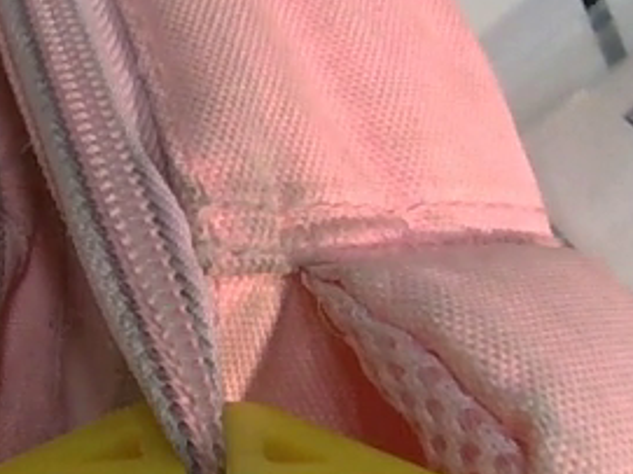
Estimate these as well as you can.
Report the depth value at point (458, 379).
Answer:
Maybe 9.6 cm.
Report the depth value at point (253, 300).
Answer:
Maybe 10.1 cm.
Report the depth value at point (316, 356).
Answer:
Maybe 10.5 cm.
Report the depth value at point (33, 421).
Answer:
Maybe 13.0 cm.
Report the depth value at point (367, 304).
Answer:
Maybe 10.2 cm.
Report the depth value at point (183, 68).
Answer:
Maybe 10.4 cm.
